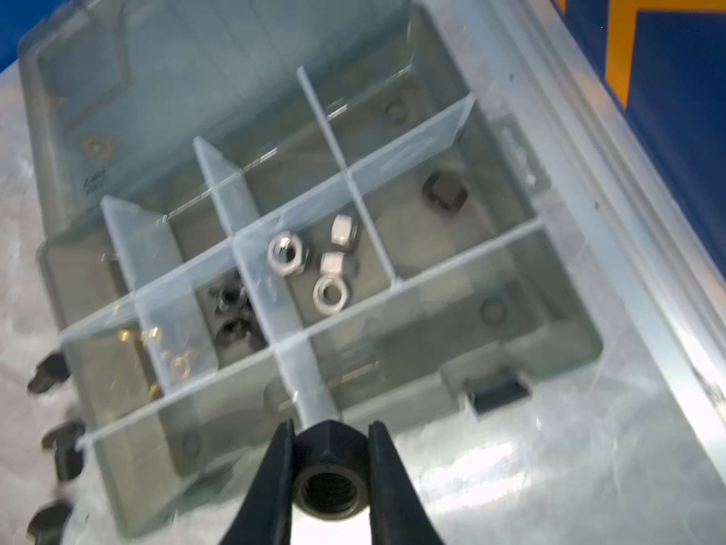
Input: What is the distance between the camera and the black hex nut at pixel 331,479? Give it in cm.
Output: I'd estimate 9 cm.
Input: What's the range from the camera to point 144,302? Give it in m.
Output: About 0.18 m.
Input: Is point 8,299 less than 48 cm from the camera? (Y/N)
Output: Y
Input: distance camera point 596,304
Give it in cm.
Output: Around 20 cm.
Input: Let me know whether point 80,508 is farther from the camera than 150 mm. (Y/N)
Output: Y
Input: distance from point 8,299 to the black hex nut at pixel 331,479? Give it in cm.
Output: Best guess: 37 cm.
